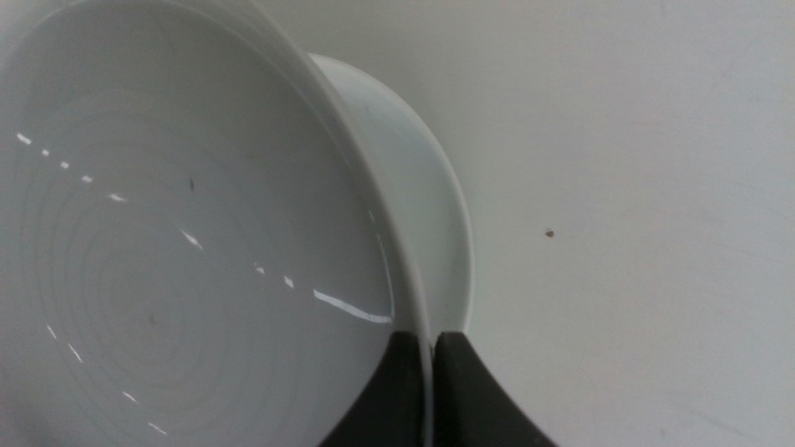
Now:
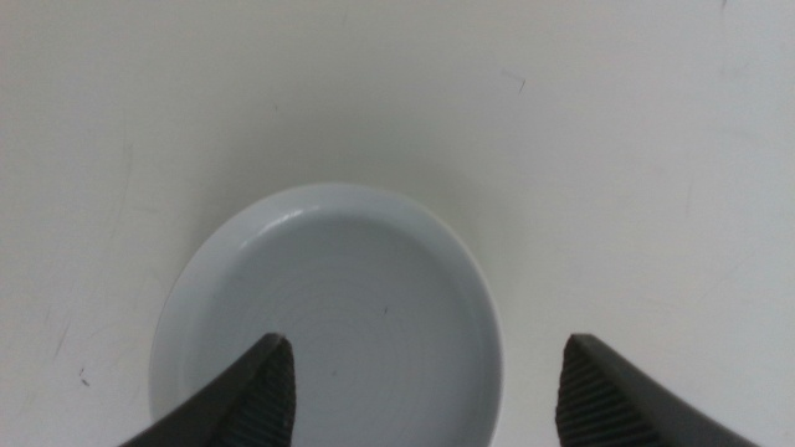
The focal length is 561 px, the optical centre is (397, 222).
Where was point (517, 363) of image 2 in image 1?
[501, 218]
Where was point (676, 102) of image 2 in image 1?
out of view
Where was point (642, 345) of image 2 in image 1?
[640, 170]
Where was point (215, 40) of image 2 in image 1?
out of view
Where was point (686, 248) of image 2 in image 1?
[679, 46]
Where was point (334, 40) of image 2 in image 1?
out of view
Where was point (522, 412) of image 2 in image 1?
[515, 271]
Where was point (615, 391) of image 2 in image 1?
on the gripper
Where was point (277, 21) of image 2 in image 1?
out of view
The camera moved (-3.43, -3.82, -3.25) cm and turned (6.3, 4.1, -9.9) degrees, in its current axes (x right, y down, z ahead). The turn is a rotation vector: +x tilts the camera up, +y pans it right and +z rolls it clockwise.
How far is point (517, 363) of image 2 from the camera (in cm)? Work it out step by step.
In image 1: (501, 218)
Lens distortion: small
Without the rotation = (501, 218) rotated by (-6.3, -4.1, 9.9) degrees = (455, 294)
Parallax in y = 294 − 363 = -69 px
Pixels from centre = 294 − 222 = 72 px
Depth = (focal length × move down − pixels from centre × move ahead) ÷ parallax = (561 × (-3.82) − 72 × (-3.25)) ÷ (-69) = (-2143.02 − (-234)) ÷ (-69) = -1909.02 ÷ (-69) = 27.7 cm
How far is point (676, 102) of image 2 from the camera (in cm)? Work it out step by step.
In image 1: out of view, so can't triangulate
Estimated depth ≈ 27.6 cm
